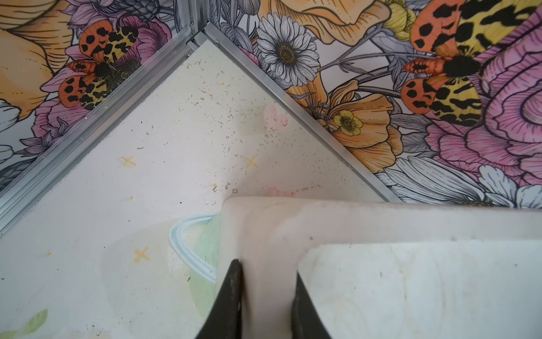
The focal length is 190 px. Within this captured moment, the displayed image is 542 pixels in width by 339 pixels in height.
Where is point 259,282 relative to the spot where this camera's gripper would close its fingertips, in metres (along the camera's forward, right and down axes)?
(-0.027, -0.003, -0.011)

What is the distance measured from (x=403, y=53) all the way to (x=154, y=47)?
378mm

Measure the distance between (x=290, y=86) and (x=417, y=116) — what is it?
0.691 ft

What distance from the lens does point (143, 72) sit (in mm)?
331

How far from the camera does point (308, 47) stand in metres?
0.292

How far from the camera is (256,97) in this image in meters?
0.367

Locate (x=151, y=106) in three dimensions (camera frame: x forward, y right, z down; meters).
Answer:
(0.321, -0.195, -0.093)

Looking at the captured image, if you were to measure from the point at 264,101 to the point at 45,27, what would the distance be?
11.27 inches

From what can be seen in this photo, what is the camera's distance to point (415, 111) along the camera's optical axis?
10.23 inches

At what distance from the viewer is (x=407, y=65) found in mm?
227

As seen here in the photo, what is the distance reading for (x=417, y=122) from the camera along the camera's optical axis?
269mm

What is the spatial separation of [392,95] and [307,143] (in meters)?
0.155

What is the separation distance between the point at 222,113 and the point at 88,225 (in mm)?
255

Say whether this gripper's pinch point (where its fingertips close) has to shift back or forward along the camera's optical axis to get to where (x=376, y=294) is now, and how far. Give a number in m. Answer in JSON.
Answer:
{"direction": "forward", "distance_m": 0.037}

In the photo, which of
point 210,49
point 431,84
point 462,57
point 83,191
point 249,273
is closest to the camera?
point 249,273

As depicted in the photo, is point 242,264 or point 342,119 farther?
point 342,119

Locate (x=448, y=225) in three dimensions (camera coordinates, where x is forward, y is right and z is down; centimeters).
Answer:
(9.1, 8.7, 2.7)

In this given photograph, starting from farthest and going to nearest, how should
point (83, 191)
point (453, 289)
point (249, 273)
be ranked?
point (83, 191), point (453, 289), point (249, 273)

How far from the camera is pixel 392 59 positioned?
0.760ft

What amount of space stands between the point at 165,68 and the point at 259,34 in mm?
176

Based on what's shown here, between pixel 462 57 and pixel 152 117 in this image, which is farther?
pixel 152 117

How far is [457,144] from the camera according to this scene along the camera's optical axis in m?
0.259

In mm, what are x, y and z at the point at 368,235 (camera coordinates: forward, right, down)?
(80, 43, 28)

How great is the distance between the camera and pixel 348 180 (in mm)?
382

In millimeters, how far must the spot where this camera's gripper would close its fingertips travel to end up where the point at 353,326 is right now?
86

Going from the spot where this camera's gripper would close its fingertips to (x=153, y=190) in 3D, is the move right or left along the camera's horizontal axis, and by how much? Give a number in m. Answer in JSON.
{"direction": "left", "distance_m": 0.178}

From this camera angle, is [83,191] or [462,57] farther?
[83,191]
